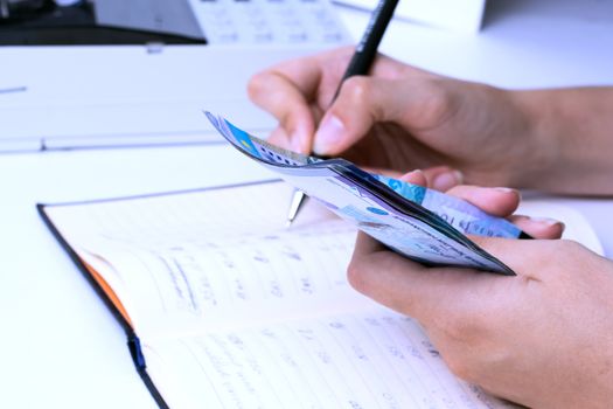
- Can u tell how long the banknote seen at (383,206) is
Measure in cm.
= 13.0
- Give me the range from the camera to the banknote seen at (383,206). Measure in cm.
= 55.1
